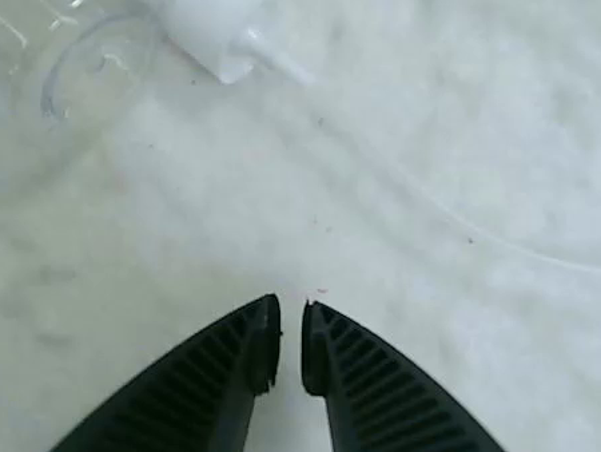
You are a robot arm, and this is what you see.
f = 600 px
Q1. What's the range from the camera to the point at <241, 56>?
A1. 14.2 cm.

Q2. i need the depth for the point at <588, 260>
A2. 14.0 cm.

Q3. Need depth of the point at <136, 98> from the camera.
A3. 15.2 cm.

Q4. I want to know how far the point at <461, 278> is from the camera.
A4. 14.1 cm.

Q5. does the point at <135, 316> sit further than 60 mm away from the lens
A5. Yep.

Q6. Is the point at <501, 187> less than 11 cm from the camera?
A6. Nope.

